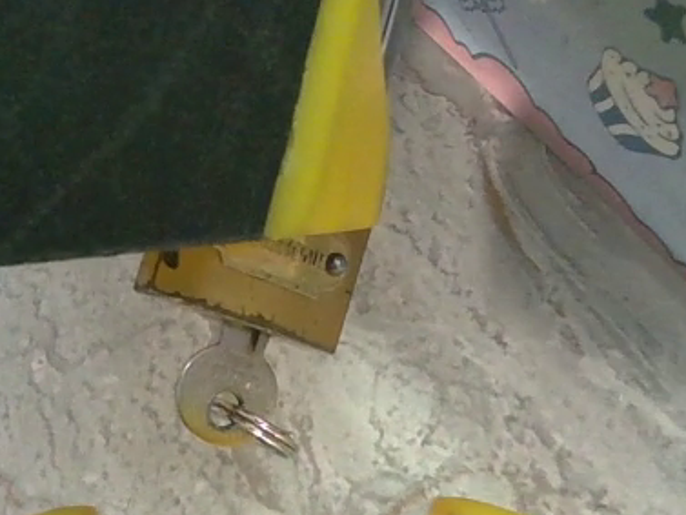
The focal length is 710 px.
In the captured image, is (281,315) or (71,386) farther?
(71,386)

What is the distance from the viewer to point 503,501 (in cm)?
11.1

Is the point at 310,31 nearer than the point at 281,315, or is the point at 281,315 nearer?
the point at 310,31

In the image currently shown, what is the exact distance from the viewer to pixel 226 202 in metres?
0.061

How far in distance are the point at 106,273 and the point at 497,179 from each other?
79 millimetres

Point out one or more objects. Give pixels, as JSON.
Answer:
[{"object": "key", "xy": [228, 388]}]

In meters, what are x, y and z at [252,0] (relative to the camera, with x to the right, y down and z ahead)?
(-0.008, -0.022, 0.062)

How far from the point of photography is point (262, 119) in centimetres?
6.3

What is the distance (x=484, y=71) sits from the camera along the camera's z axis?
139 millimetres

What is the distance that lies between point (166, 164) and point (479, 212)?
85mm

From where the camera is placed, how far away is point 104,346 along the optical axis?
0.135 metres

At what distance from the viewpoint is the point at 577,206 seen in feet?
0.422

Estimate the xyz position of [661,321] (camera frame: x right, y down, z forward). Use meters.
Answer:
(0.050, 0.010, 0.118)

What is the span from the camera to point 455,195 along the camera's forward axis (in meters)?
0.134

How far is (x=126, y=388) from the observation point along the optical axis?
0.130 m

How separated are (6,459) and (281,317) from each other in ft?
0.231

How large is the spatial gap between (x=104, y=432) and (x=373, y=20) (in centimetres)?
9.2
